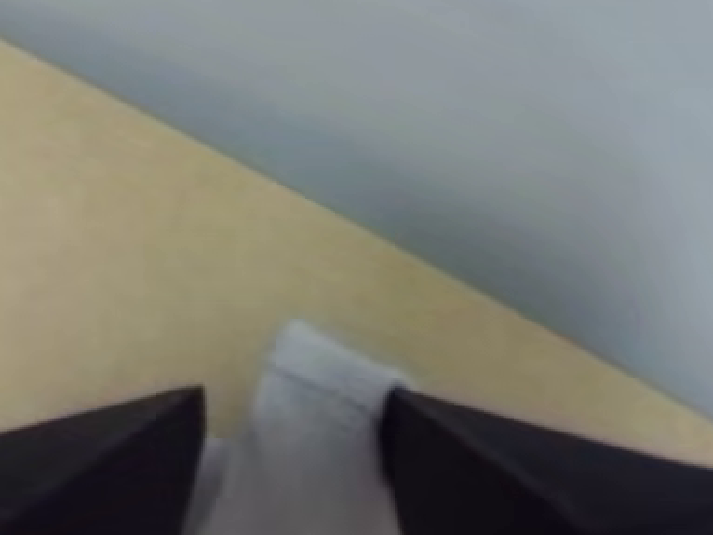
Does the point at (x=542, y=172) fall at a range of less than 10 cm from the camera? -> No
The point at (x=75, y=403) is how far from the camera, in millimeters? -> Somewhere near 158 mm.
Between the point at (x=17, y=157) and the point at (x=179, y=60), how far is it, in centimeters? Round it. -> Somewhere around 6 cm.
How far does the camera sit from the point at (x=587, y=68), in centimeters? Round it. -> It's about 18 cm away.
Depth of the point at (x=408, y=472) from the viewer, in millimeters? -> The camera is 97 mm from the point at (x=408, y=472).
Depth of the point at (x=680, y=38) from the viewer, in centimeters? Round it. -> Looks like 17 cm.
